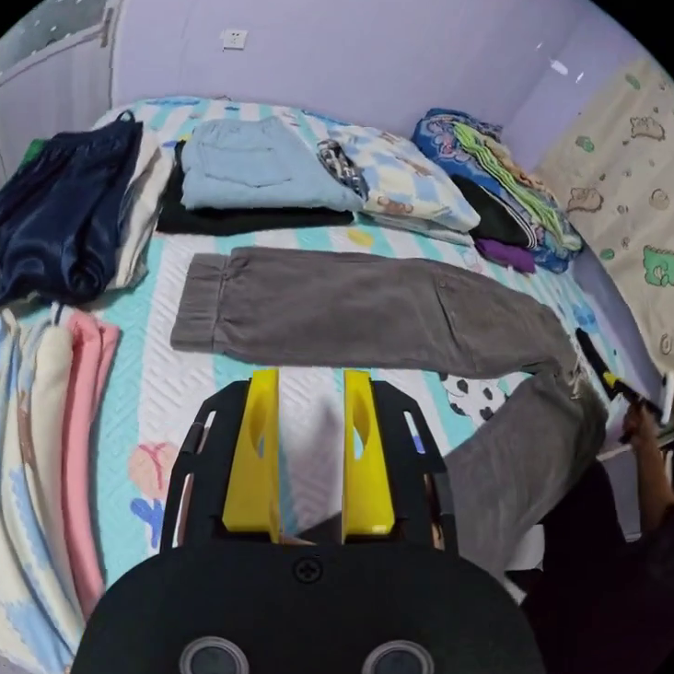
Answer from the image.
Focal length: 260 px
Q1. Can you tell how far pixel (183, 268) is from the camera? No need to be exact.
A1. Approximately 15 inches.

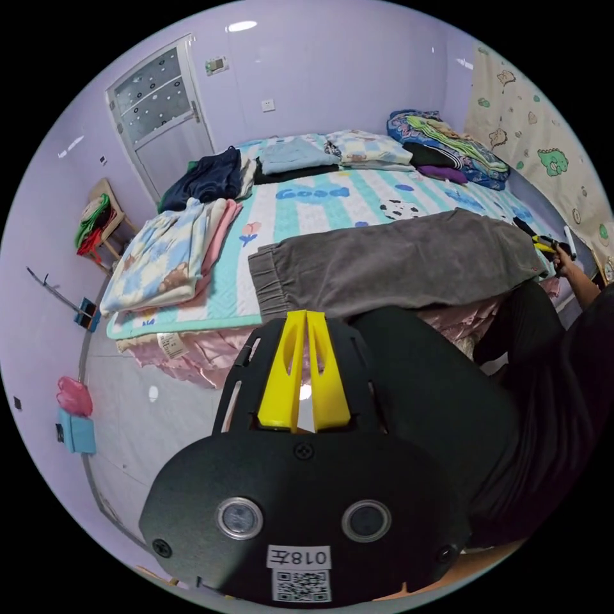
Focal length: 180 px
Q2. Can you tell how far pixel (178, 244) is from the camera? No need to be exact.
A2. Approximately 15 inches.

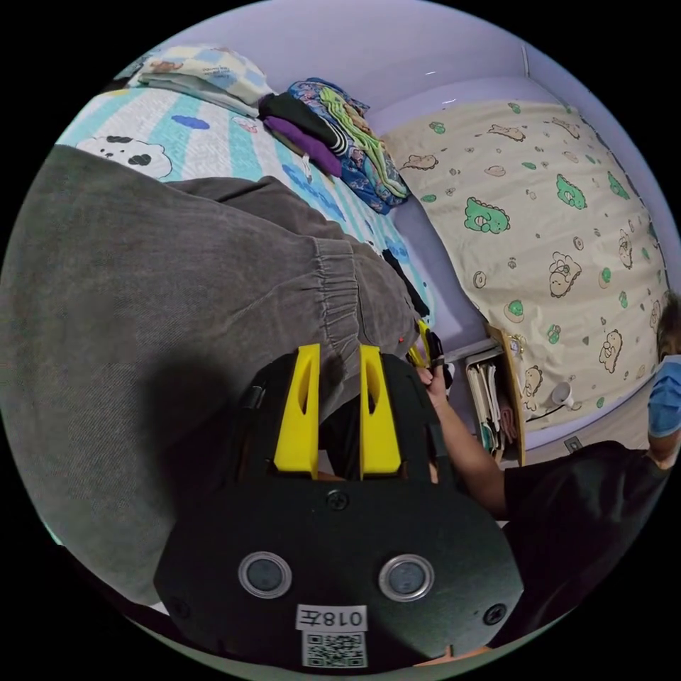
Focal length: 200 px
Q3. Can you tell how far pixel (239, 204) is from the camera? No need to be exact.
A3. Approximately 7 inches.

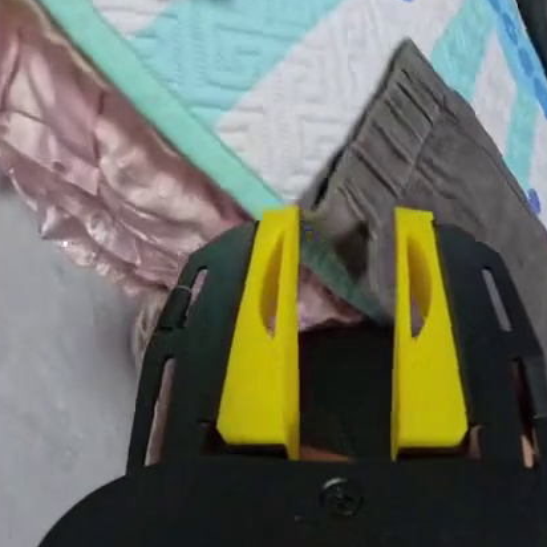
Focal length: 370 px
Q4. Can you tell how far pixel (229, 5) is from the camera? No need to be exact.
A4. Approximately 9 inches.

